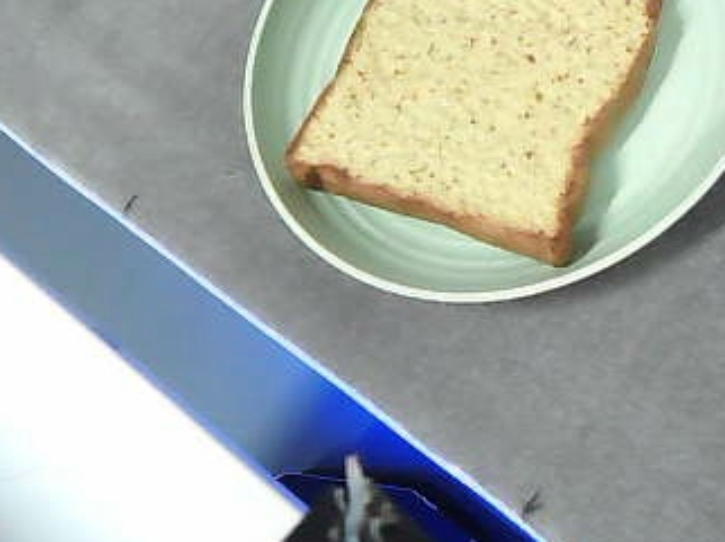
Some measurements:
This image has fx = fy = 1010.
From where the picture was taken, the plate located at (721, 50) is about 37.2 centimetres away.
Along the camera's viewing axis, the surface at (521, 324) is 36.9 centimetres out.
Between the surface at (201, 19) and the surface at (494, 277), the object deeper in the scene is the surface at (201, 19).
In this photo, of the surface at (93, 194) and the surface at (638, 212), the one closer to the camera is the surface at (638, 212).
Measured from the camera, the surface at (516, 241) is 35.8 centimetres away.
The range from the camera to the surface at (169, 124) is 45.1 centimetres.
